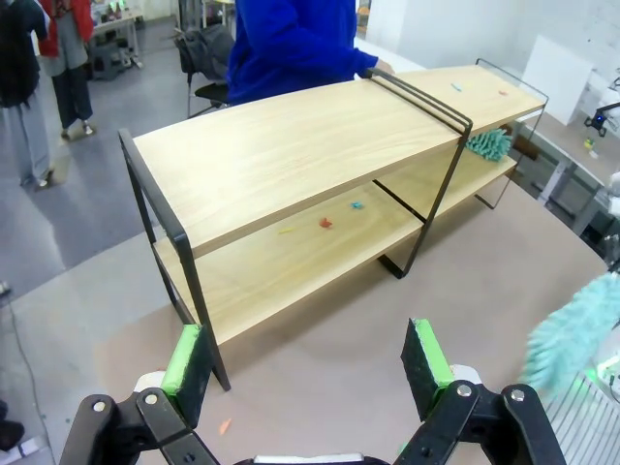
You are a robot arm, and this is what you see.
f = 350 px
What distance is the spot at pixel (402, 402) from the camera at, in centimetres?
Its depth is about 52.9 centimetres.
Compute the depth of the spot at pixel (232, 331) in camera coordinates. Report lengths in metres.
Around 0.430 metres.
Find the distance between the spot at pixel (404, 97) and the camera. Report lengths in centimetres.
It's 50.9 centimetres away.
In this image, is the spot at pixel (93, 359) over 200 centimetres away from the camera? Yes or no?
no
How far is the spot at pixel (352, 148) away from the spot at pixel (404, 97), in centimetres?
About 19.3 centimetres.
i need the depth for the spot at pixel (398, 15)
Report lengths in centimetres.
I'd estimate 150.6 centimetres.
